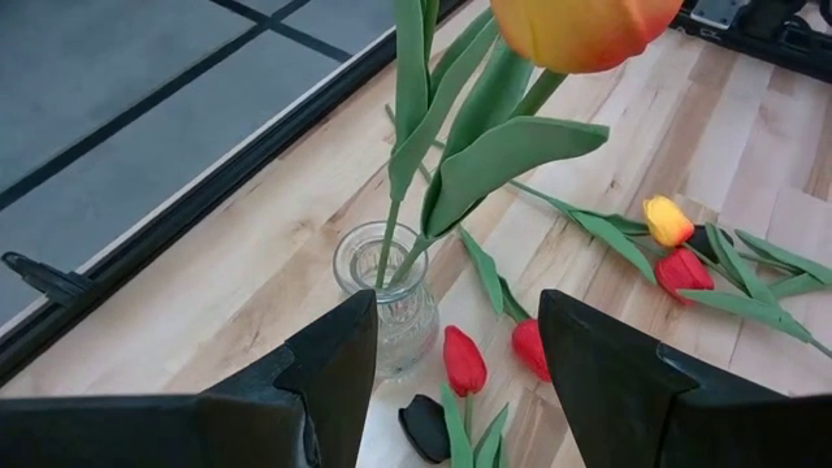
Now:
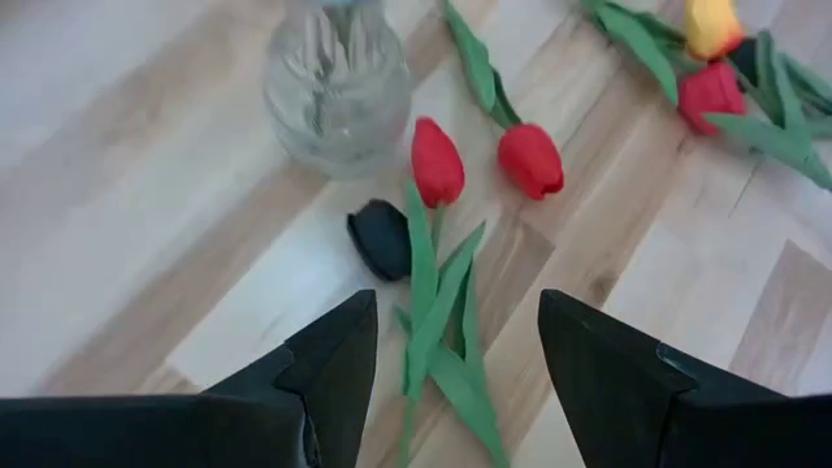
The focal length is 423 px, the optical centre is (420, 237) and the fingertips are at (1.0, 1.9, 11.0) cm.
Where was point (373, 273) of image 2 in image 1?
[422, 458]
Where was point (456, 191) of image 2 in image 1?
[480, 383]
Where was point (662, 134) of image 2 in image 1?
[650, 305]
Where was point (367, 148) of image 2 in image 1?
[410, 356]
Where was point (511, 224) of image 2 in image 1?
[531, 402]
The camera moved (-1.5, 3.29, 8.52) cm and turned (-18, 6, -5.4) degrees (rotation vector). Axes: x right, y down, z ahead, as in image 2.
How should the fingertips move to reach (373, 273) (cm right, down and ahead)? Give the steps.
Match in image 1: (422, 458)
Lens distortion: small
Corrected for the turn = (422, 458) rotated by (18, -6, 5.4) degrees = (366, 307)
Parallax in y = 307 - 273 = 34 px
Pixels from centre = 307 - 237 = 70 px
Depth = (focal length × move down - pixels from centre × move ahead) / parallax = (423 × 3.29 - 70 × 8.52) / 34 = (1391.67 - 596.4) / 34 = 795.27 / 34 = 23.4 cm
Right of the camera = (x - centre x) × depth / focal length = (373 - 420) × 23.4 / 423 = -2.6 cm
Down from the camera = (y - centre y) × depth / focal length = (273 - 237) × 23.4 / 423 = 2.0 cm
From the fingertips = (right, down, depth) - fingertips = (-2.6, 2.0, 23.4) - (1.0, 1.9, 11.0) = (-3.6, 0.1, 12.4) cm
Between the fingers? no
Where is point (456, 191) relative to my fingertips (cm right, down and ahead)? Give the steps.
Match in image 1: (480, 383)
Lens distortion: small
Corrected for the turn = (480, 383) rotated by (18, -6, 5.4) degrees = (426, 247)
Parallax in y = 247 - 191 = 56 px
Pixels from centre = 247 - 237 = 10 px
Depth = (focal length × move down - pixels from centre × move ahead) / parallax = (423 × 3.29 - 10 × 8.52) / 56 = (1391.67 - 85.2) / 56 = 1306.47 / 56 = 23.3 cm
Right of the camera = (x - centre x) × depth / focal length = (456 - 420) × 23.3 / 423 = 2.0 cm
Down from the camera = (y - centre y) × depth / focal length = (191 - 237) × 23.3 / 423 = -2.5 cm
From the fingertips = (right, down, depth) - fingertips = (2.0, -2.5, 23.3) - (1.0, 1.9, 11.0) = (1.0, -4.4, 12.3) cm
Between the fingers? no
